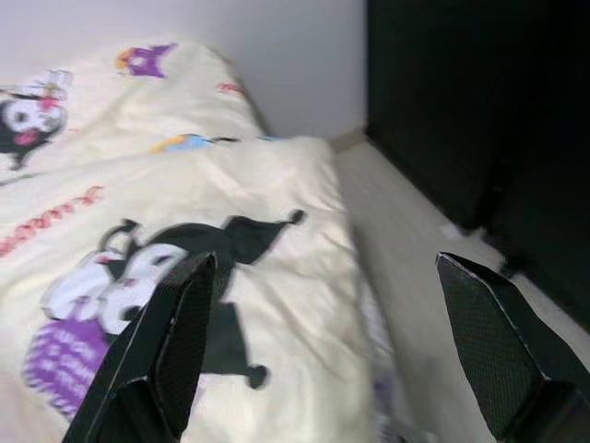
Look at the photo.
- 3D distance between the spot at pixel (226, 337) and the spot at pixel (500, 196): 31.1 in
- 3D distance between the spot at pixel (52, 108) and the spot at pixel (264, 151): 20.6 in
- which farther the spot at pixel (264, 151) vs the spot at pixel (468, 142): the spot at pixel (468, 142)
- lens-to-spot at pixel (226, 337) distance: 12.0 in
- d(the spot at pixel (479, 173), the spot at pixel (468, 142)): 3.1 in
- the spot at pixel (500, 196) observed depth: 34.3 in
